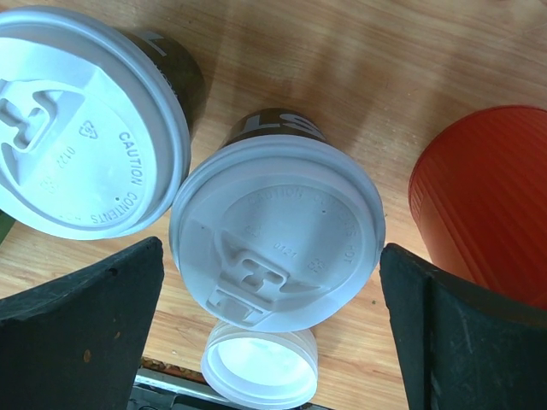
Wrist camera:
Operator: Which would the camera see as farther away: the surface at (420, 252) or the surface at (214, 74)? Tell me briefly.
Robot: That would be the surface at (420, 252).
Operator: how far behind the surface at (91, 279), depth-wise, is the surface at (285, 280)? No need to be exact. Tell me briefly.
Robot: It's 38 mm deeper.
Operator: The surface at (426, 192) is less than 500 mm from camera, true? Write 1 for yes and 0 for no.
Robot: 1
